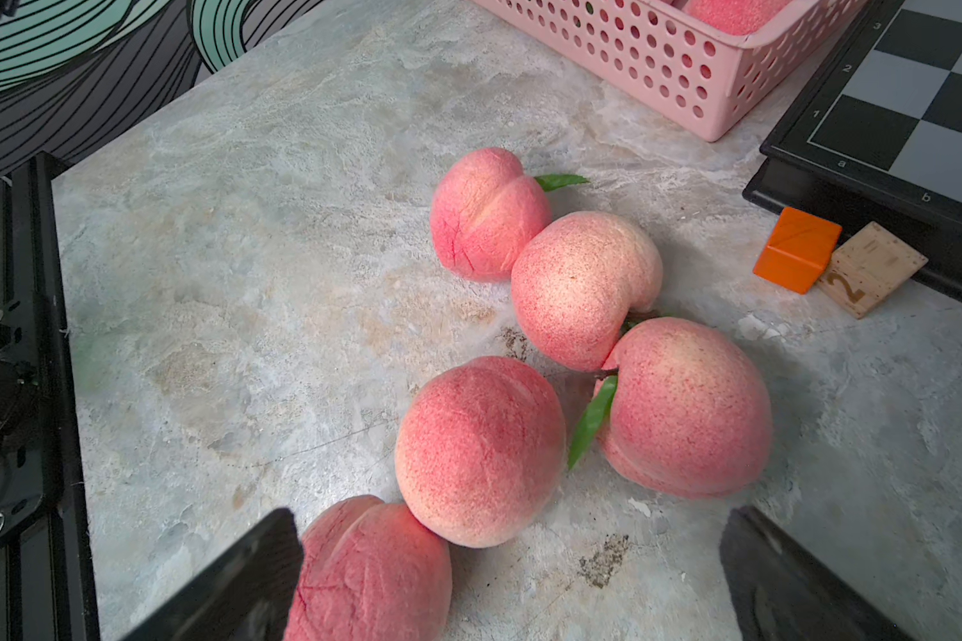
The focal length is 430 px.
Prompt: After turning the printed photo 360 degrees, which side of the peach at [485, 431] is the orange cube at [796, 255] on, left or right?
Response: right

Prompt: If the arm was aimed at the peach at [485, 431] but stopped at the orange cube at [796, 255], on which side of its target did it miss, left or right?
Response: right

Prompt: If you counted objects on each side of the photo's vertical midline, which side's count, left or right, would leave out the wooden cube at [873, 263]?
Response: left

